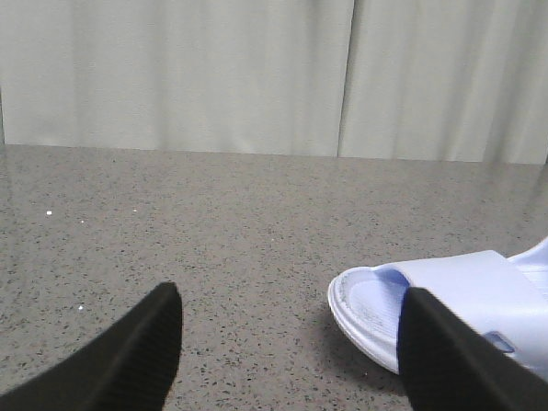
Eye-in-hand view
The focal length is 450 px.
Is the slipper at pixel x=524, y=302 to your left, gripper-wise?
no
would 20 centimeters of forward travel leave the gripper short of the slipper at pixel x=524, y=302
no
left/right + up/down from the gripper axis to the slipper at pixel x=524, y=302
right by 13.7 centimeters, then down by 8.5 centimeters
